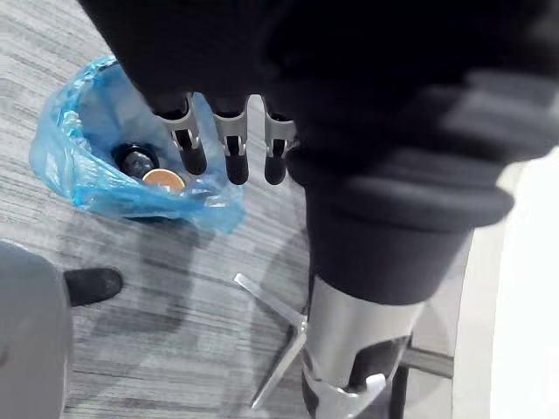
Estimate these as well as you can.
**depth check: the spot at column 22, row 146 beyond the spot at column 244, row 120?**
yes

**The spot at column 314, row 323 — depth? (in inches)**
around 3.6 inches

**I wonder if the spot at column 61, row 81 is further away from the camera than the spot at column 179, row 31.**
yes

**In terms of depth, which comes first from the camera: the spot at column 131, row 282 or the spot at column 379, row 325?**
the spot at column 379, row 325

